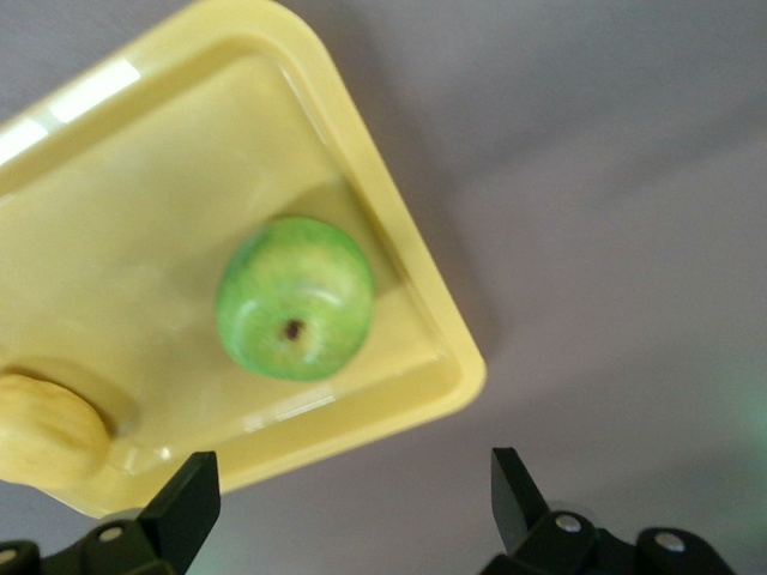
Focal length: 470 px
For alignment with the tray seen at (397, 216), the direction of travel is right.
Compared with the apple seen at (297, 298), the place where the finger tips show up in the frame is lower.
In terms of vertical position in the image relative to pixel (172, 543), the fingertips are further up.
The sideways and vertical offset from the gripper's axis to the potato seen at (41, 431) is 7.8 in to the left and 1.6 in down.
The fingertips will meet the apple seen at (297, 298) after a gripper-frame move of 1.1 in to the left, 2.0 in up and 1.8 in forward.
